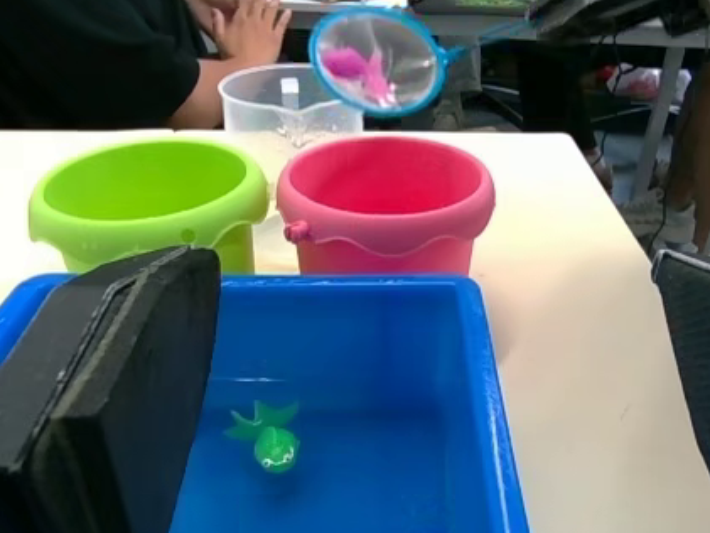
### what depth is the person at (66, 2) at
81.9 cm

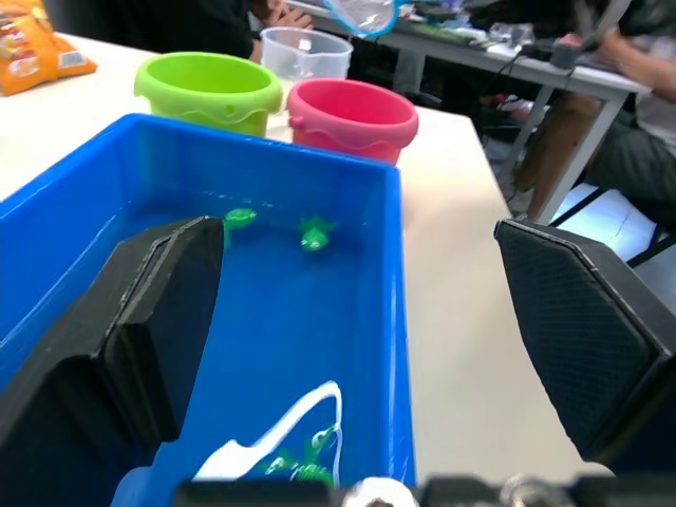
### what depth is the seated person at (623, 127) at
118.8 cm

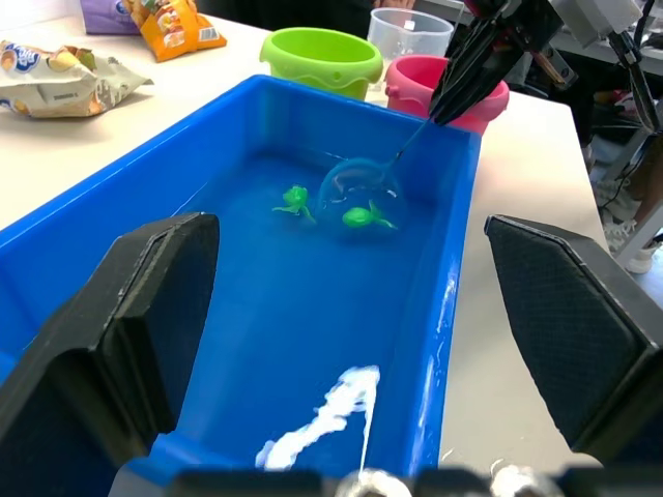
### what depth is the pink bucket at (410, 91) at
33.4 cm

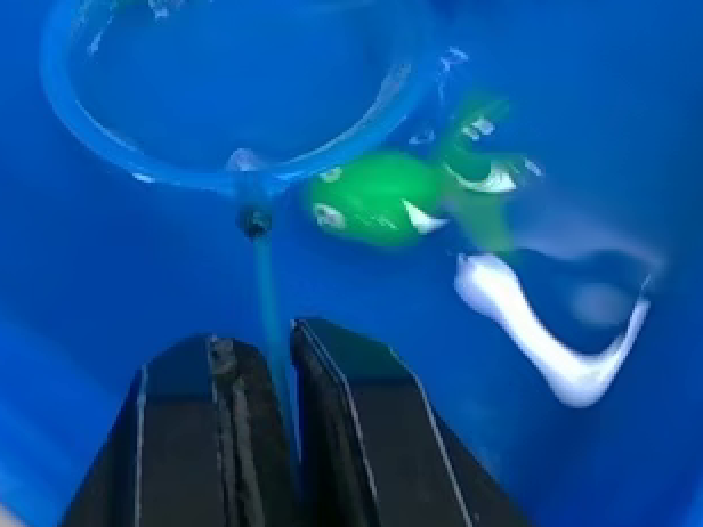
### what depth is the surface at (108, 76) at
16.5 cm

